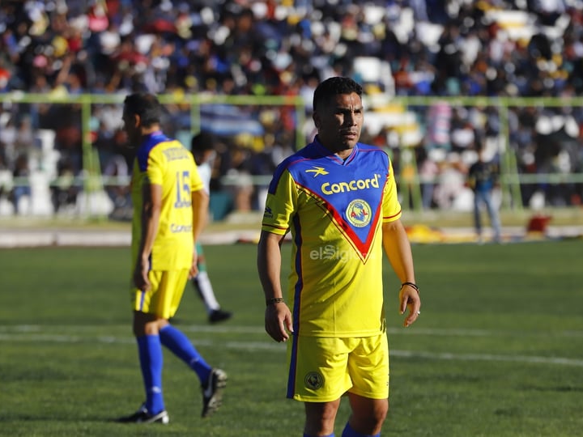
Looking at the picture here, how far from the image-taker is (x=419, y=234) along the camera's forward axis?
60171mm

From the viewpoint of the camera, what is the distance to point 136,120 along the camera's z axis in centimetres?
1746

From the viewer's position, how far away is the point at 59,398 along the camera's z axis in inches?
758

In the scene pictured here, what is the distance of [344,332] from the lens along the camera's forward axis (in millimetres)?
11530

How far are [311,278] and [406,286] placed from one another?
0.54m

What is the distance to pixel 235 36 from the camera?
241 feet

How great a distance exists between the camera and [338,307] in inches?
456

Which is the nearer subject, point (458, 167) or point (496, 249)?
point (496, 249)

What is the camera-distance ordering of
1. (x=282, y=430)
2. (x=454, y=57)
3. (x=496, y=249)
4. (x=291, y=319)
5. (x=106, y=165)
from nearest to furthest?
(x=291, y=319)
(x=282, y=430)
(x=496, y=249)
(x=106, y=165)
(x=454, y=57)

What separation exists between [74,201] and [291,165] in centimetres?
5344

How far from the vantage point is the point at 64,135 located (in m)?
65.1

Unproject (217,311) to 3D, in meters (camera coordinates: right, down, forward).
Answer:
(-0.82, 1.03, 29.38)

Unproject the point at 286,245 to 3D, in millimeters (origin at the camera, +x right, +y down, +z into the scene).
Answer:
(-120, 620, 60533)

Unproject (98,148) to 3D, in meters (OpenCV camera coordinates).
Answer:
(-4.77, -1.73, 65.41)

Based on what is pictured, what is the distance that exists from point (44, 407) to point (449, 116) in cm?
5404

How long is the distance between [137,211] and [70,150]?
47.8m

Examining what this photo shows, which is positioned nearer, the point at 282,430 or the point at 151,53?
the point at 282,430

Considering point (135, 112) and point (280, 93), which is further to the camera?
point (280, 93)

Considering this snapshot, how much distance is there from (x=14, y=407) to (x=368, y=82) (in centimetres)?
5806

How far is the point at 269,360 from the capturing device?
23.6m

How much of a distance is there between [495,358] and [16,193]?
1628 inches

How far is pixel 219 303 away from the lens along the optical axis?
1344 inches

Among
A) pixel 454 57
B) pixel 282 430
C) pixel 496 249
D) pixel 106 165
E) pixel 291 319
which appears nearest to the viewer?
pixel 291 319
